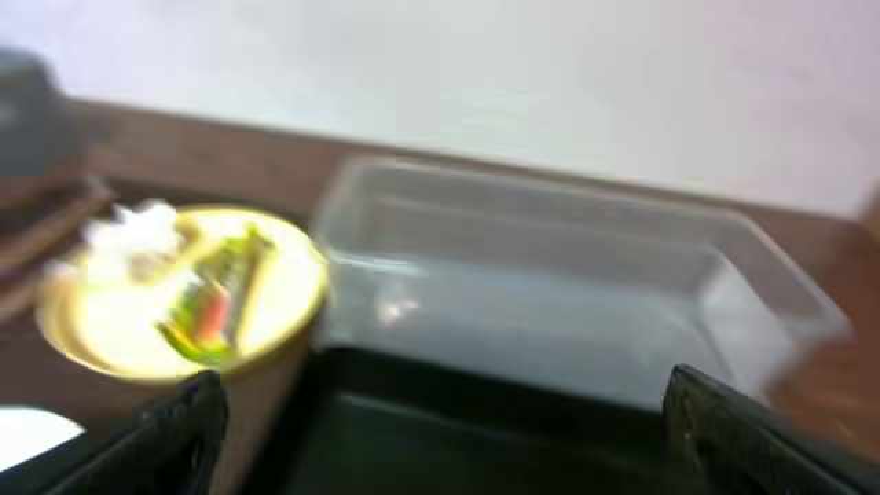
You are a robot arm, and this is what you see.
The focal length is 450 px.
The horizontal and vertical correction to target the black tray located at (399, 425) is 24 millimetres left and 148 millimetres down.
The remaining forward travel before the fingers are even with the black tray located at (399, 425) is 136 millimetres.
